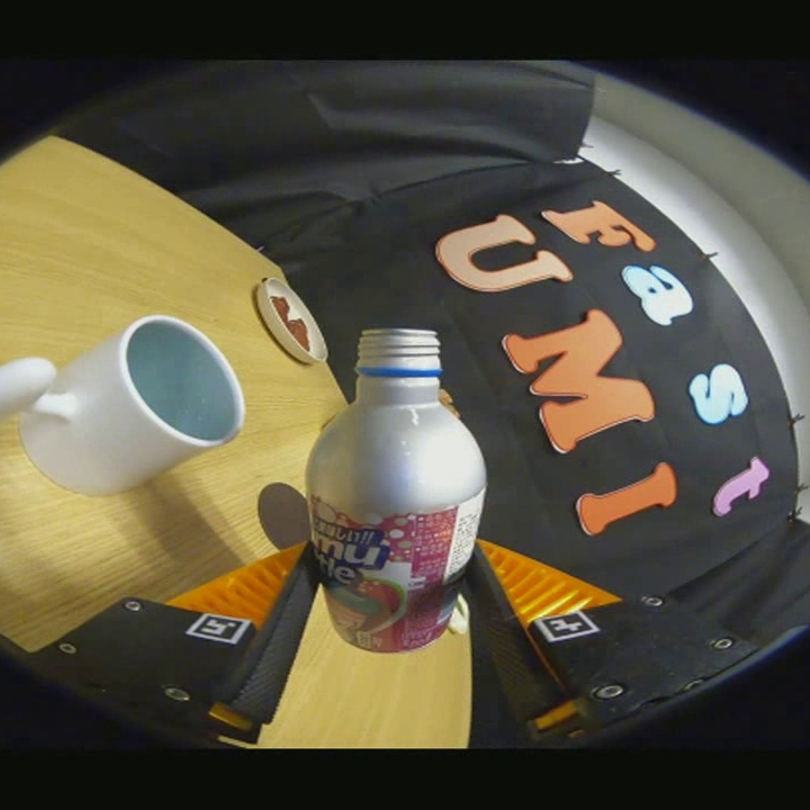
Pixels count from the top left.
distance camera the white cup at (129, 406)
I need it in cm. 11.2 centimetres or so.
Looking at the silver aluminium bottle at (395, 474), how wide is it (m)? Best guess: 0.060 metres.
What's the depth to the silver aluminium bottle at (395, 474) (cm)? It's roughly 10.6 centimetres from the lens.
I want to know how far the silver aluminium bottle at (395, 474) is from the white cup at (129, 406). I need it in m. Just about 0.101 metres.
